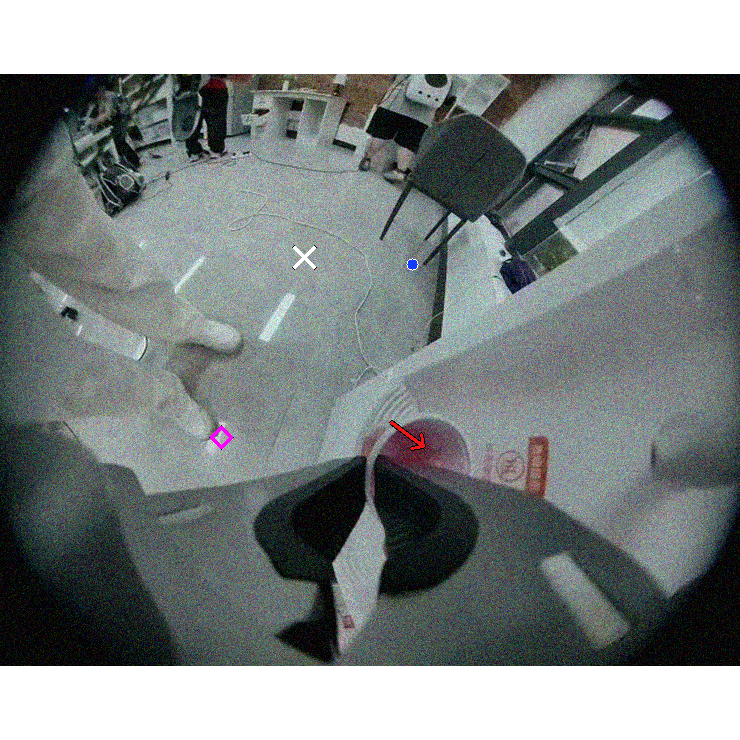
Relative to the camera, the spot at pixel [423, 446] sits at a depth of 0.127 meters.
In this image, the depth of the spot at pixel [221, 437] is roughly 0.435 meters.
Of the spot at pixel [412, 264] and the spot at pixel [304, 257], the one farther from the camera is the spot at pixel [412, 264].
